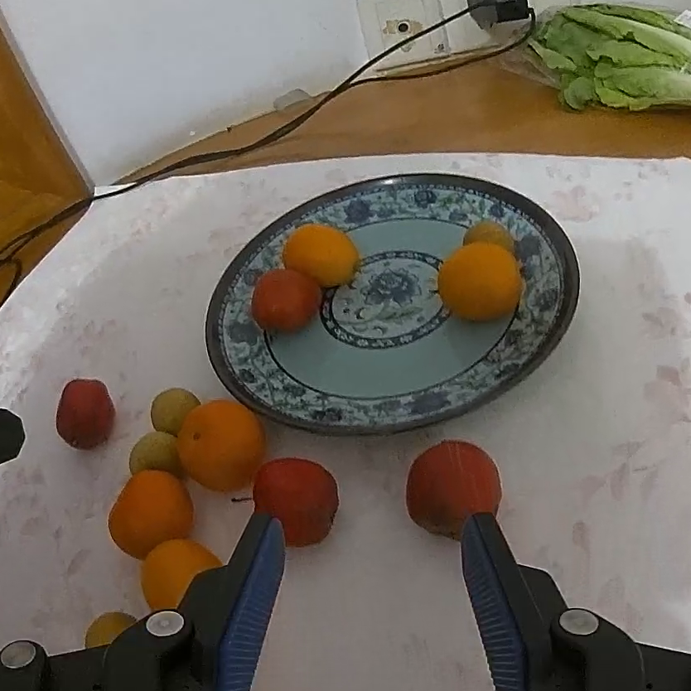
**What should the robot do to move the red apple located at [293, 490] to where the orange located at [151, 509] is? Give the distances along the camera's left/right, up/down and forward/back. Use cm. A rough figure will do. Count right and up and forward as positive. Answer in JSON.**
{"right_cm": -5, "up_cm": -1, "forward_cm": 0}

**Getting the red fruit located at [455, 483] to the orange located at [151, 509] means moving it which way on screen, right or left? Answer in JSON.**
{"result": "left"}

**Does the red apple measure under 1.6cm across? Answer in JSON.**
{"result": false}

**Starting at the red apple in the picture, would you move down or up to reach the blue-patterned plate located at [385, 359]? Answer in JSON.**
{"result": "up"}

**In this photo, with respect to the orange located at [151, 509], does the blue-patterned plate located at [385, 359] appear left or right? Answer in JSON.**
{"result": "right"}

